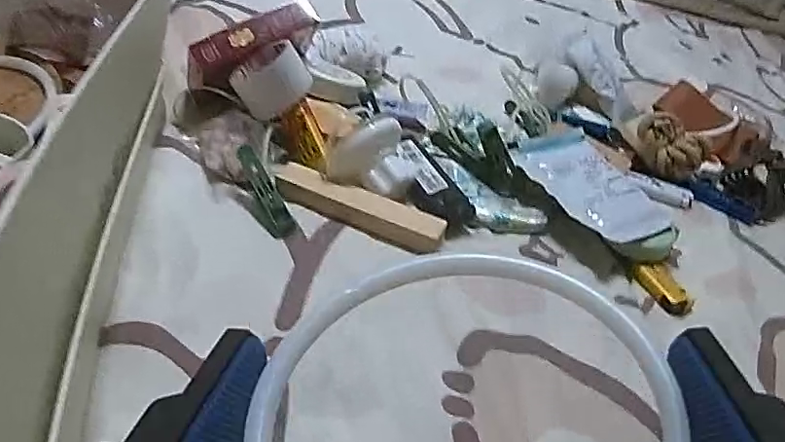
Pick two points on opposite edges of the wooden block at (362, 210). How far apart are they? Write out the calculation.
Actual size ≈ 9.9 cm
Edges: (274, 177), (442, 240)
Apparent size = √((442 − 274)² + (240 − 177)²) = 179 px
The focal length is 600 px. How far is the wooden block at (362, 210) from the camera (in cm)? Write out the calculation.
Distance from the camera = focal length × actual size ÷ apparent size = 600 × 9.9 ÷ 179 = 33.2 cm
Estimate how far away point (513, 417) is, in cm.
23.6
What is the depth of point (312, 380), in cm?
22.6
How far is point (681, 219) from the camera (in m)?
0.42
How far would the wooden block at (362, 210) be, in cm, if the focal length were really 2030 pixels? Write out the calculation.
Distance from the camera = focal length × actual size ÷ apparent size = 2030 × 9.9 ÷ 179 = 112.3 cm
